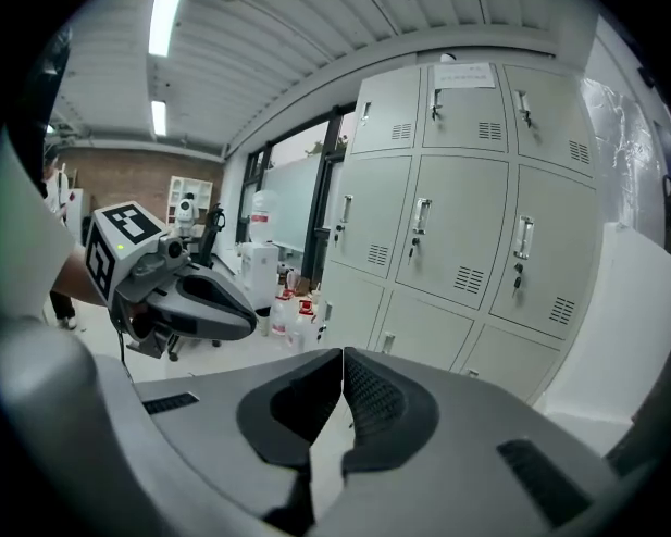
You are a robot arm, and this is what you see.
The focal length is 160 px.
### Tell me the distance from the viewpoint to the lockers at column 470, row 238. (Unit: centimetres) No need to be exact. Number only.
36

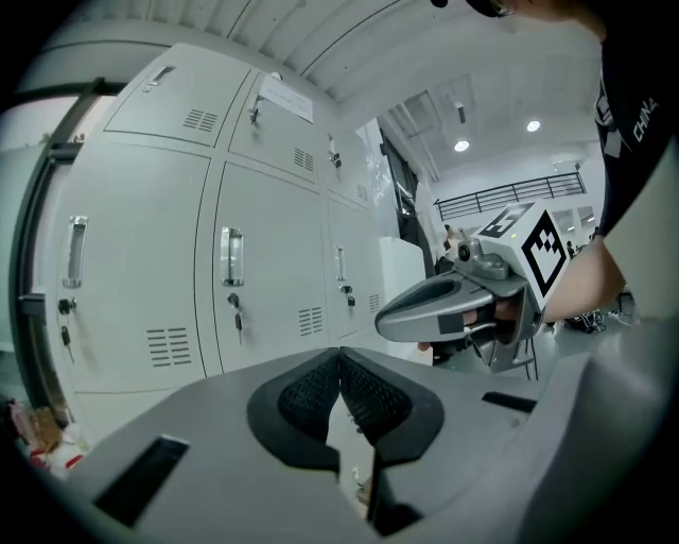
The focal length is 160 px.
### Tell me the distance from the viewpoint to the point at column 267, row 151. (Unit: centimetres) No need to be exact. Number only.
33

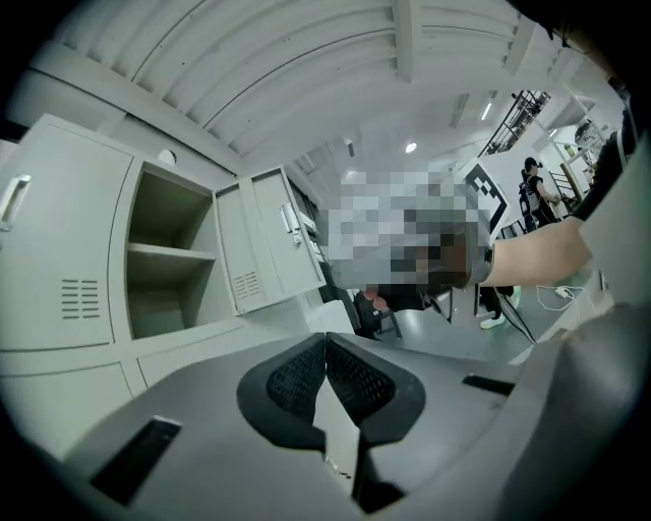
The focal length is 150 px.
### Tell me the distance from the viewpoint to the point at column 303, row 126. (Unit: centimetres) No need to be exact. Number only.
116

